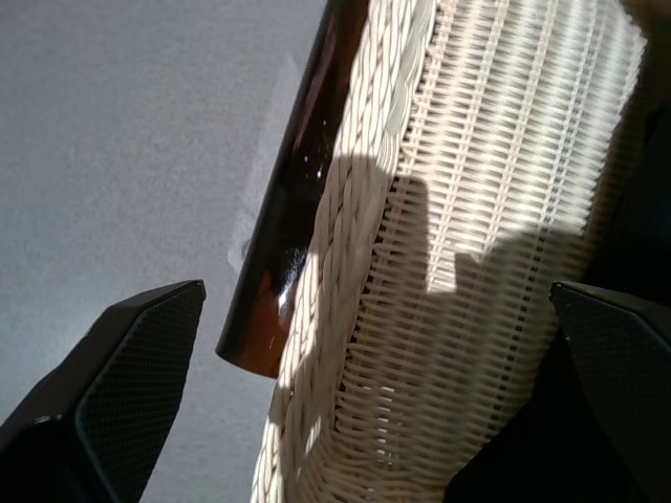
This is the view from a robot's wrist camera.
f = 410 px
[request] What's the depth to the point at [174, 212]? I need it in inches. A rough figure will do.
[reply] 21 in
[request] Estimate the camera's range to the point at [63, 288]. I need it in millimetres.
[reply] 529 mm
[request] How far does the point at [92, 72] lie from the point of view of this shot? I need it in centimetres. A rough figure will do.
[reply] 54 cm
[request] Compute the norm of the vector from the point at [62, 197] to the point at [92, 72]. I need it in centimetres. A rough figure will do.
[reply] 17 cm
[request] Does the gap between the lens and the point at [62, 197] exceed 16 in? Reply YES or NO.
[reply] YES
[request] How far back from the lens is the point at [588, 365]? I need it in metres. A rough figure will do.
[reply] 0.09 m
